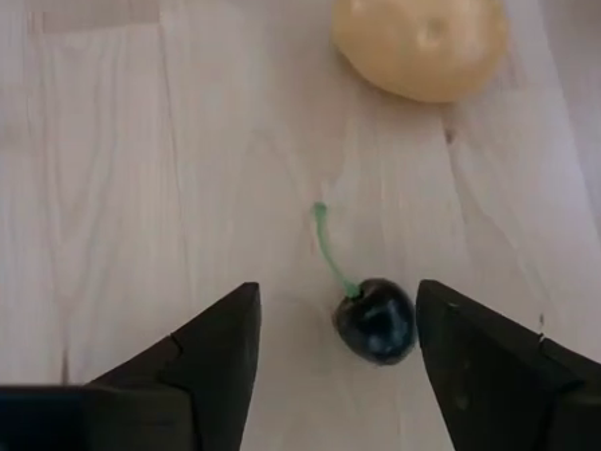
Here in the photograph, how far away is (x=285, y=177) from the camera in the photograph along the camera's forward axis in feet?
0.488

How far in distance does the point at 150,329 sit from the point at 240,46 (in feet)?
0.336

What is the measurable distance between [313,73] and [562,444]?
13.4 centimetres

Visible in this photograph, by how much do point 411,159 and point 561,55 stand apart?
0.075 metres

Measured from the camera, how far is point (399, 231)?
15.0 cm

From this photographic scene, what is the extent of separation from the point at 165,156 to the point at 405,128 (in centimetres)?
8.5

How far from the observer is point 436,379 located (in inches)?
3.29

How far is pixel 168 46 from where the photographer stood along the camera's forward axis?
0.500 ft

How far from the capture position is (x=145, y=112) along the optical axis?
148 mm

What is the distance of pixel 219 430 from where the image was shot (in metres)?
0.073

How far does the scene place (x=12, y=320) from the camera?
0.133m

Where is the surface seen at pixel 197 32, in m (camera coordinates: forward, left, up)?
(0.154, 0.037, 0.069)

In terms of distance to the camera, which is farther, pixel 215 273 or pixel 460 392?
pixel 215 273

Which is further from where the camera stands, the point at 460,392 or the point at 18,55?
the point at 18,55

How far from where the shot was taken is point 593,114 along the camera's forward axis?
0.165 metres

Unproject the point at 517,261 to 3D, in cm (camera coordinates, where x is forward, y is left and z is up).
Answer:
(15.3, -7.5, -1.2)

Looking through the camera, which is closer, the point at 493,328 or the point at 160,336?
the point at 493,328

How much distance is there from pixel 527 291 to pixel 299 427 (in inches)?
3.54

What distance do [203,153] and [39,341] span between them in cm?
7.9

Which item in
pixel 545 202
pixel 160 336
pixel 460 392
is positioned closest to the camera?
pixel 460 392

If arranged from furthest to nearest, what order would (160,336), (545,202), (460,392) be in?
(545,202) > (160,336) > (460,392)

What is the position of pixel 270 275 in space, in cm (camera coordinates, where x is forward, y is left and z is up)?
(14.3, 1.0, -1.7)

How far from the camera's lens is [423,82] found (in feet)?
0.445
